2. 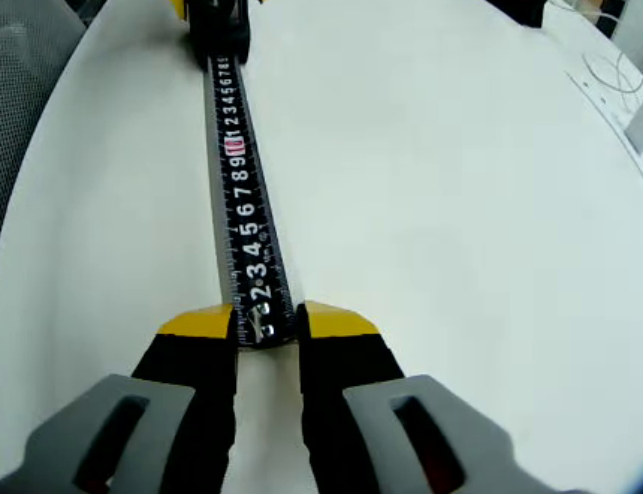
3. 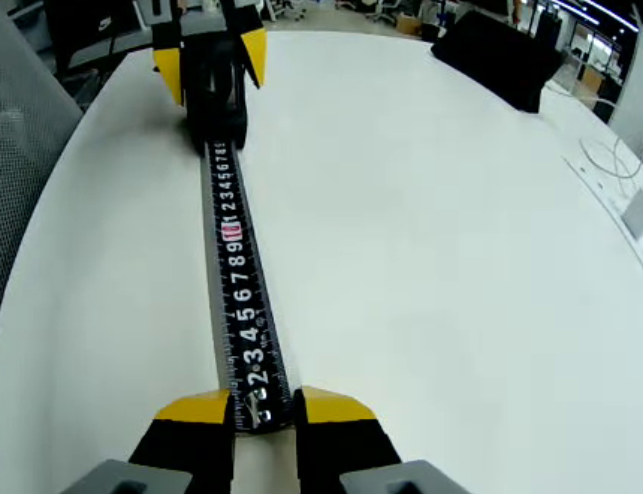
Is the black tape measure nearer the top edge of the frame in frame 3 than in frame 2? no
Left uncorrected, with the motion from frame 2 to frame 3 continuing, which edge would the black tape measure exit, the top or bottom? bottom
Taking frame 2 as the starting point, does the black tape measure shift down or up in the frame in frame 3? down
